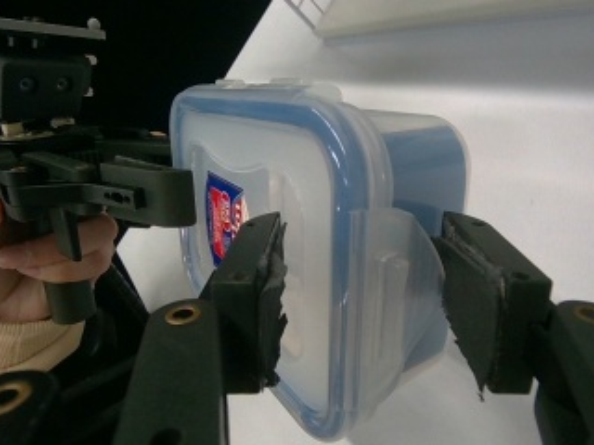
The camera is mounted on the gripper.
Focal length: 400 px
Looking through the camera, pixel (65, 305) is about 245 millimetres away.
Pixel (223, 164) lies at roughly 140 millimetres from the camera.
As the crow flies, pixel (244, 115) to pixel (65, 305) is 193 millimetres.
Pixel (398, 401) sits 174 millimetres from the camera.
